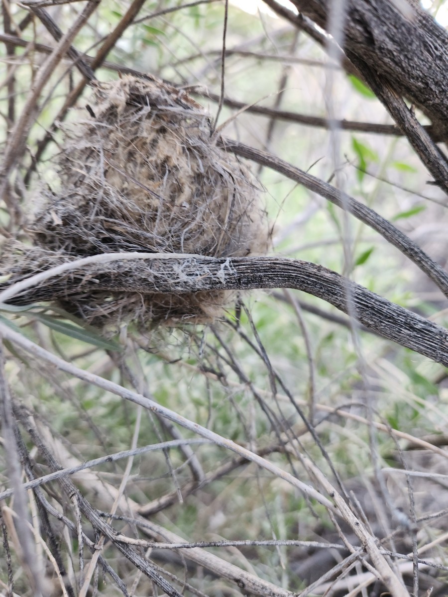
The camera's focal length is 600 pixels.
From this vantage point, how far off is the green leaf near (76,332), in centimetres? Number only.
18.2
